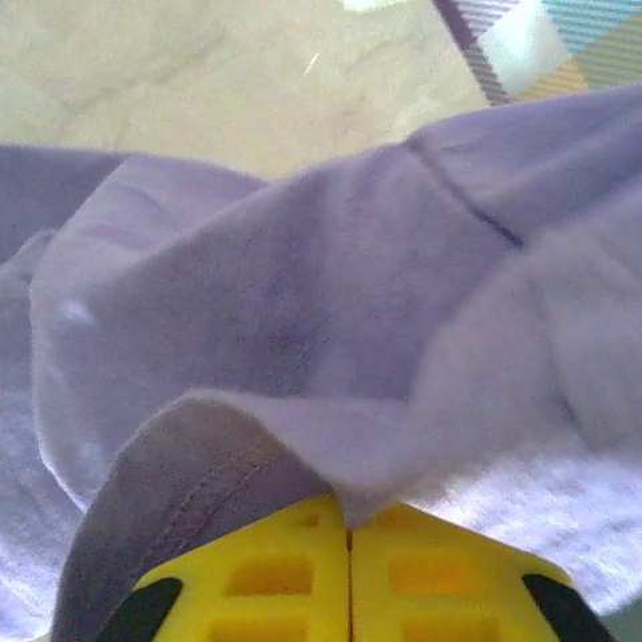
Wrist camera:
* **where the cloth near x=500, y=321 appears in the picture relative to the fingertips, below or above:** above
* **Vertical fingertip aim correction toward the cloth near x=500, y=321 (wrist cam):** up
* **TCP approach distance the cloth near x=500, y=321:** 0.7 centimeters
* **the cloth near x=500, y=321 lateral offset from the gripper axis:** right: 2.4 centimeters
